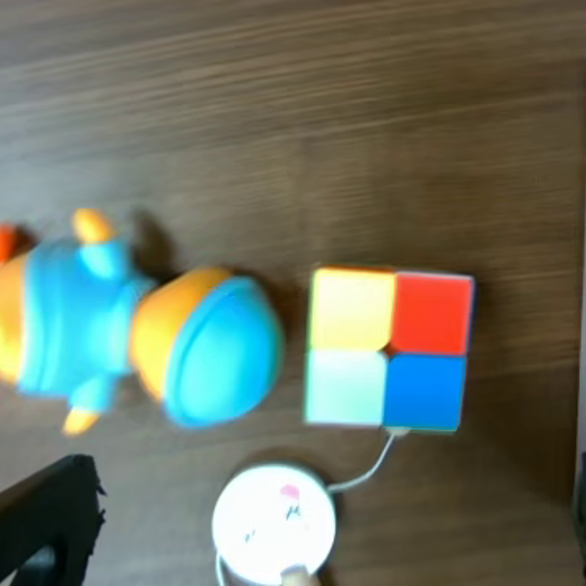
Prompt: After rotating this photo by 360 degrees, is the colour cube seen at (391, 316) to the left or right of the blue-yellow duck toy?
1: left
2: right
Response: 2

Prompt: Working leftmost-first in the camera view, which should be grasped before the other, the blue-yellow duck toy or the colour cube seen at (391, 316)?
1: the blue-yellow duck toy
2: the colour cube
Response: 1

